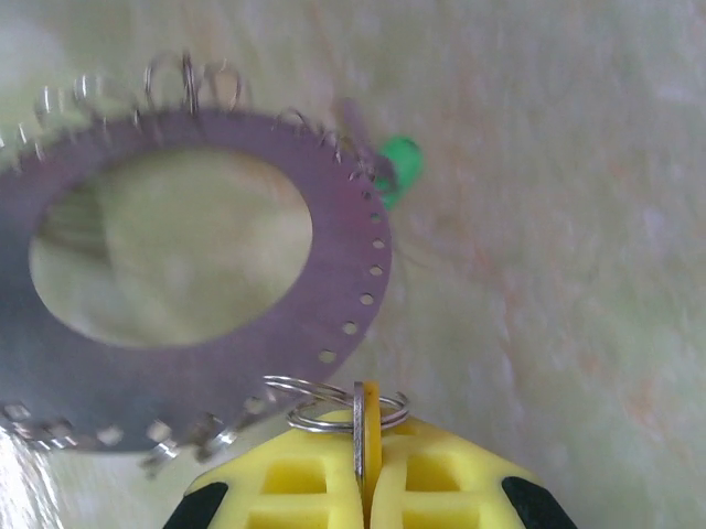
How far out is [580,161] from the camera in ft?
0.855

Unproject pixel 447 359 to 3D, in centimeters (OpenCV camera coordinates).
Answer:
(4.6, 4.7, 21.5)

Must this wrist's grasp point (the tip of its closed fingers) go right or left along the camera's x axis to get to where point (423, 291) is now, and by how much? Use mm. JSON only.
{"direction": "right", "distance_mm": 32}

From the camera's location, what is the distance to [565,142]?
0.844 feet

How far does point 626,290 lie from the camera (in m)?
0.263

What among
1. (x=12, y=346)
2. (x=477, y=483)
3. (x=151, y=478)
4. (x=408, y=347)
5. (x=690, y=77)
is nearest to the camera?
(x=477, y=483)

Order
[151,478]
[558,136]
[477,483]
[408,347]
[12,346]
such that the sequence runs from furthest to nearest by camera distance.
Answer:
[558,136] → [408,347] → [151,478] → [12,346] → [477,483]

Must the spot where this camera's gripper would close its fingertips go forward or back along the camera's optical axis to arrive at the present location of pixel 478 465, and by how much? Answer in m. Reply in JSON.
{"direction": "back", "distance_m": 0.026}

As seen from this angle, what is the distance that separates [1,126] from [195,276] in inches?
3.52

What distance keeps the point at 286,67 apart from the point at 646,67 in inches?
9.91

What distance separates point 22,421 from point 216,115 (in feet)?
0.437

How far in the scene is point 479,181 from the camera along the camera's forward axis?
0.233 meters

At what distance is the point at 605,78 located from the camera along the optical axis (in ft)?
0.902

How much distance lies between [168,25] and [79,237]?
9.8cm

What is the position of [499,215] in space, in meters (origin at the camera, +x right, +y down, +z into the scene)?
(0.078, -0.027, 0.235)

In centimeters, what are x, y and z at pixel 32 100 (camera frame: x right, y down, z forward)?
(-12.5, -6.3, 16.4)

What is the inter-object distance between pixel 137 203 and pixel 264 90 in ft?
0.248

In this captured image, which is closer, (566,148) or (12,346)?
(12,346)

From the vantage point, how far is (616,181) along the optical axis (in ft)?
0.884

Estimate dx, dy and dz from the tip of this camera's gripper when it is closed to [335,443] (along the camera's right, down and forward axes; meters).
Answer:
(-0.005, -0.005, -0.017)

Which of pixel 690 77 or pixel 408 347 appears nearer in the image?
pixel 408 347

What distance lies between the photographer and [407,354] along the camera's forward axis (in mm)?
208

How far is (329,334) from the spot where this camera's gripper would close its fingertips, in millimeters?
88

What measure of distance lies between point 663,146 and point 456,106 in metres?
0.164

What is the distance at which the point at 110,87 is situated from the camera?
0.570ft

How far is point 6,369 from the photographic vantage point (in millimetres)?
138

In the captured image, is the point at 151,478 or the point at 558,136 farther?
the point at 558,136
